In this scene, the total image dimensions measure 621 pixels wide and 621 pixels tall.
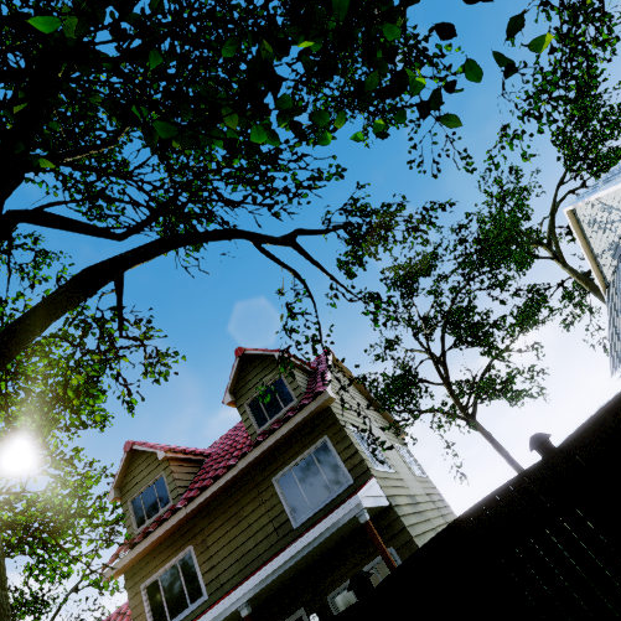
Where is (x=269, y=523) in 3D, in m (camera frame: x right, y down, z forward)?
(-1.09, 5.67, 10.96)

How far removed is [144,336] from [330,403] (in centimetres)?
526

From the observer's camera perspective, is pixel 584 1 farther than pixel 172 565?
No

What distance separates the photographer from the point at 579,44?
298 inches

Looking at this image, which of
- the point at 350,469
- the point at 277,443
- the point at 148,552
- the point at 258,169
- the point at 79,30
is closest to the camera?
the point at 79,30

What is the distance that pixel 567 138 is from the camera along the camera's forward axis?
79.0 ft

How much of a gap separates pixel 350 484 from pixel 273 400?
3.34m

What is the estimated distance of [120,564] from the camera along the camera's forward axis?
11.9m

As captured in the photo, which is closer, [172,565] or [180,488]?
[172,565]

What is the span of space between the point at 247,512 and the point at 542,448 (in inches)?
351

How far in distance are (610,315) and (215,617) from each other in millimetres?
21269

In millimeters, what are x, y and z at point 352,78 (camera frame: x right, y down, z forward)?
(1598, -8838, 14601)

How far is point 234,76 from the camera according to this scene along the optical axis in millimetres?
6892

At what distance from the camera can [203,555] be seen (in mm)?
11444

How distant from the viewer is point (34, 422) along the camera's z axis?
799 cm

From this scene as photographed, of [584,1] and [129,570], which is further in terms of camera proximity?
[129,570]

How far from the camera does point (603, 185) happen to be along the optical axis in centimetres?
1619

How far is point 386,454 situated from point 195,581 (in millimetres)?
6497

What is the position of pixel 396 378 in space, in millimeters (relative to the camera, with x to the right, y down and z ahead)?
(4573, 3604, 21382)

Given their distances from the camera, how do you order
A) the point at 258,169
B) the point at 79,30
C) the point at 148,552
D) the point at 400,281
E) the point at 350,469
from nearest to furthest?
1. the point at 79,30
2. the point at 258,169
3. the point at 350,469
4. the point at 148,552
5. the point at 400,281

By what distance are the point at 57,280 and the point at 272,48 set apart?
1153 cm

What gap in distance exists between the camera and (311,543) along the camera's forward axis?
840cm

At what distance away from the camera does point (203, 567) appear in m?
11.3
